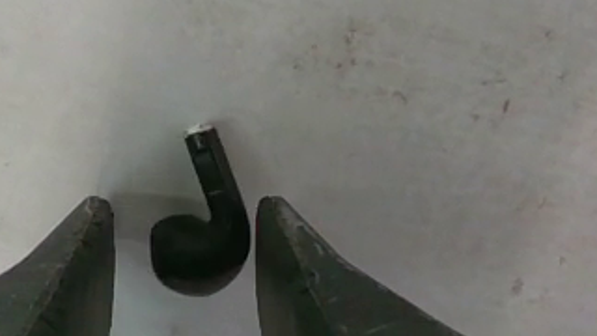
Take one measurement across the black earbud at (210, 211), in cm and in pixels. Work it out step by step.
Physical span ≈ 2.6 cm
Edge pixels: (181, 291), (229, 163)
Span in pixels = √((229 − 181)² + (291 − 163)²) = 137 px
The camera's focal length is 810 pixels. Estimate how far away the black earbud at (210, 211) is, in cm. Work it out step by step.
Distance = focal length × physical span / span in pixels = 810 × 2.6 / 137 = 15.4 cm
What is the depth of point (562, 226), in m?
0.17
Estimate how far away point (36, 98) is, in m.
0.14
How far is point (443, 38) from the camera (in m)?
0.15
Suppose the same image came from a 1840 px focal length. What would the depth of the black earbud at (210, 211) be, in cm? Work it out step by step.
Distance = focal length × physical span / span in pixels = 1840 × 2.6 / 137 = 34.9 cm
